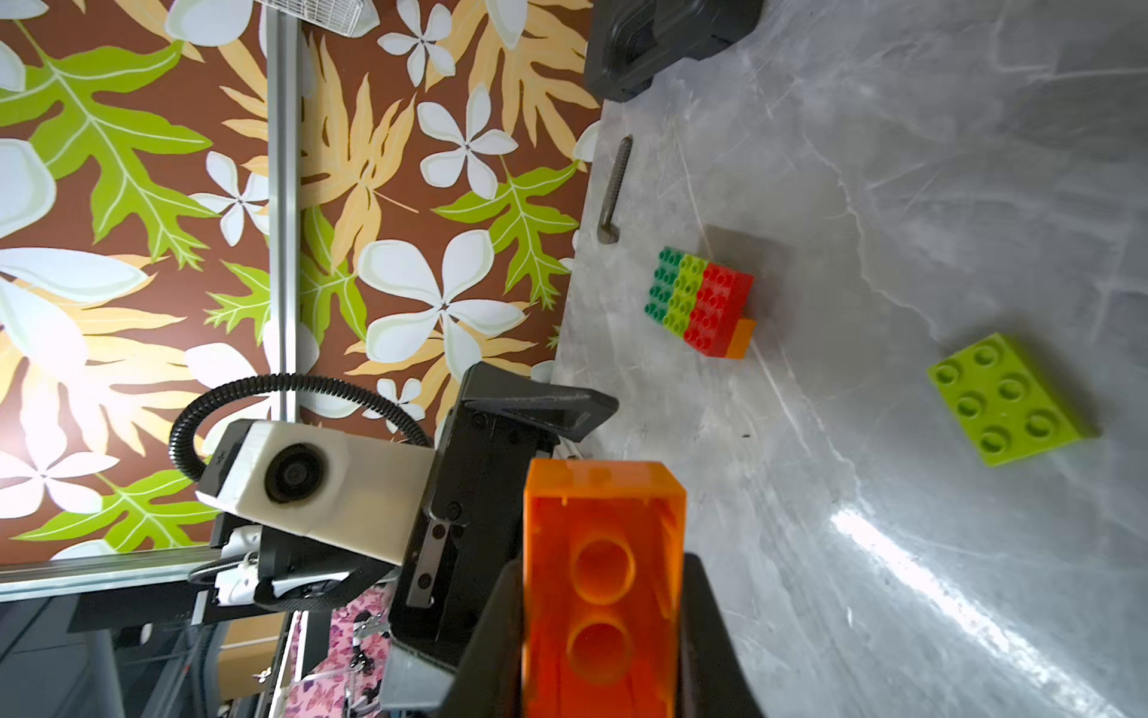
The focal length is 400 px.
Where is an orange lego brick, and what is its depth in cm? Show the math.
Location: (603, 512)
Edge pixels: (524, 588), (680, 589)
Size in pixels = √((680 − 524)² + (589 − 588)²) = 156 px
Real size ≈ 3.0 cm
Distance = focal length × real size / size in pixels = 400 × 3.0 / 156 = 7.7 cm
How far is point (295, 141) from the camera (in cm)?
50.7
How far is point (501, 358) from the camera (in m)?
0.741
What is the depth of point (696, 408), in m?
0.381
